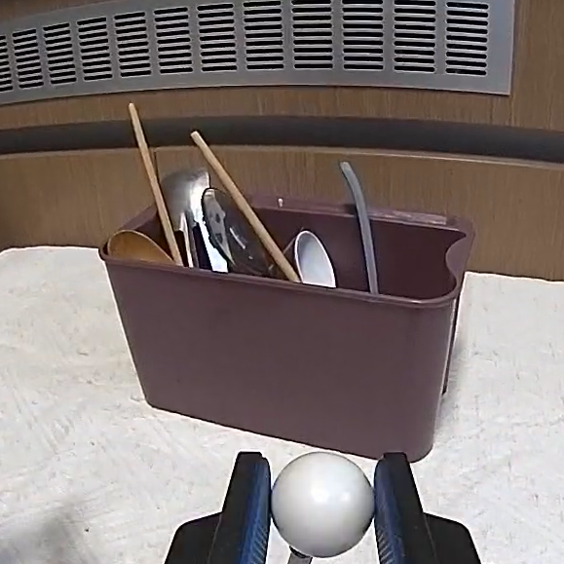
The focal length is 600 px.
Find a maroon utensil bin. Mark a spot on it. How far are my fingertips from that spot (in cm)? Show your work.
Where the fingertips would meet: pixel (326, 480), depth: about 12.9 cm
Maroon utensil bin: pixel (343, 367), depth: about 28.5 cm
Forward = object depth - fingertip depth = 28.5 - 12.9 = 15.6 cm
Right of the fingertips: about 0.9 cm
Down from the fingertips: about -1.1 cm
Total distance = sqrt(forward^2 + right^2 + down^2) = sqrt(15.6^2 + 0.9^2 + (-1.1)^2) = 15.7 cm
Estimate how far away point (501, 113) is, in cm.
41.0
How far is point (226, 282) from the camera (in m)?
0.28
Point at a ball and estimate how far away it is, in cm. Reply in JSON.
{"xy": [321, 495], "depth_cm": 10.8}
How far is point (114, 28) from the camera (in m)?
0.43
